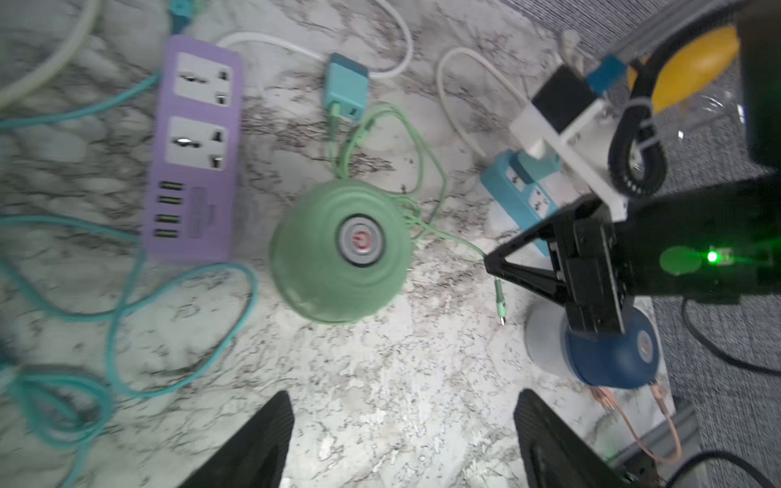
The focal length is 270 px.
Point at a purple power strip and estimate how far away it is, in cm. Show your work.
Position in the image: (194, 147)
Edge pixels: (185, 262), (203, 42)
Apparent size = √((203 - 185)² + (262 - 42)²) = 221 px
Physical size ≈ 15.3 cm
Depth = focal length × physical size / apparent size = 270 × 15.3 / 221 = 18.7 cm
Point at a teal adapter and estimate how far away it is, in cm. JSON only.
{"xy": [344, 88], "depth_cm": 26.1}
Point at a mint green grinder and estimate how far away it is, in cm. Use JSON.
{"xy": [338, 261], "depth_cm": 14.2}
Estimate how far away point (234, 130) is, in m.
0.20
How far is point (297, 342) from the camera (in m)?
0.23
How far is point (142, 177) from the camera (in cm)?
19.7
